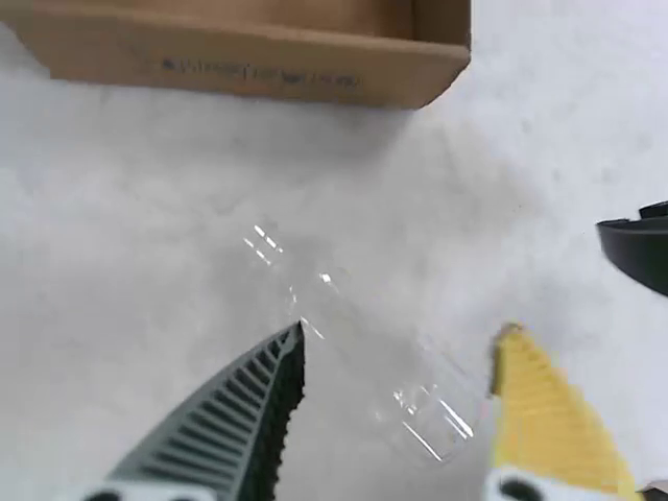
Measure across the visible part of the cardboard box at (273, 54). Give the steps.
Actual size ~ 15.6 cm
Opposite edges: (33, 54), (470, 54)
Size in the image = 470 - 33 = 437 px
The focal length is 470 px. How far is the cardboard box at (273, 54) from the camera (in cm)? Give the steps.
Depth = focal length * actual size / size in the image = 470 * 15.6 / 437 = 16.8 cm
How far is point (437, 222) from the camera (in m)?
0.214
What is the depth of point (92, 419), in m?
0.184
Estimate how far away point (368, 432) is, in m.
0.200
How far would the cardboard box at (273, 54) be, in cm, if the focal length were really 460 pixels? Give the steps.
Depth = focal length * actual size / size in the image = 460 * 15.6 / 437 = 16.4 cm
